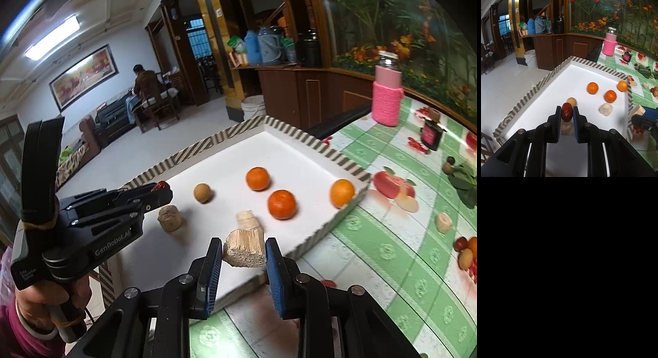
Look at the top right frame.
Prompt: 30 centimeters: is the spot at (545, 102) farther than that from the camera?
Response: no

Prompt: how far is it the wrinkled red date at (567, 114) to the white tray at (581, 71)
Report lengths in cm. Just the number.
Response: 20.7

Prompt: how far apart the spot at (545, 102) and the spot at (578, 25)
Report lengths in cm. Just the number.
Response: 141.0

Prompt: what is distance of the white tray at (581, 71) to the camera
Report lengths in cm. Just the number.
Response: 28.7

Prompt: Estimate depth: the wrinkled red date at (567, 114). Report lengths in cm. Just the number.
Response: 10.9

